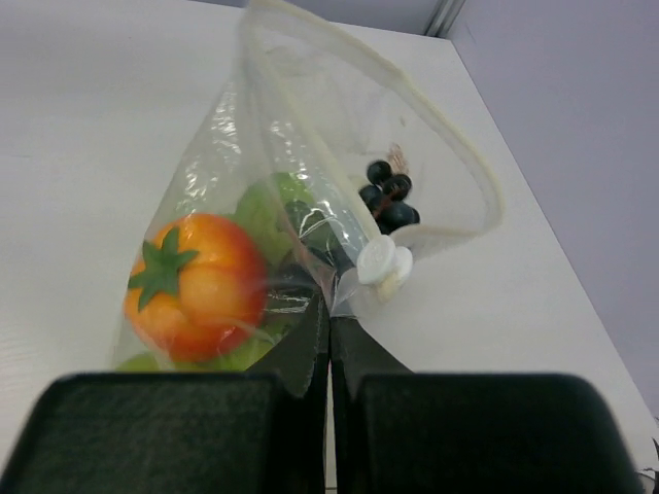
Is pixel (84,280) nearer the camera than pixel (40,19), or is it the reverse? Tell me briefly. Answer: Pixel (84,280), by the look of it.
Given 8.5 inches, is pixel (410,297) nearer the camera than that? Yes or no? Answer: No.
Tell me how far into the scene pixel (423,363) sits, measured from the camera. (Unit: inches) Tell me briefly. Answer: It's roughly 16.0 inches from the lens.
Pixel (83,18) is how far from the camera (inches)? Tell me briefly. Answer: 19.1 inches.
